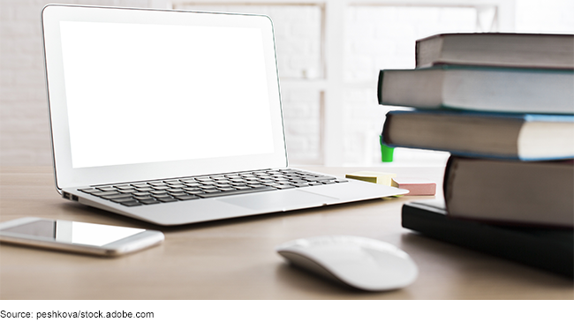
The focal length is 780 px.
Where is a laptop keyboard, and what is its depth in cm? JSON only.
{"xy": [206, 185], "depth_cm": 83.4}
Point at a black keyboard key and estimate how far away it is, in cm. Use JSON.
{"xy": [234, 192], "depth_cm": 80.5}
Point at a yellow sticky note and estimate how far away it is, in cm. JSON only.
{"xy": [373, 176], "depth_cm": 92.4}
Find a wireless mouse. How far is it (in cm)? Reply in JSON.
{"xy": [353, 260], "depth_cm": 57.1}
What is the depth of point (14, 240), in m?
0.657
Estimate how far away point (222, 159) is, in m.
0.940
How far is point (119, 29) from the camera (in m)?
0.883
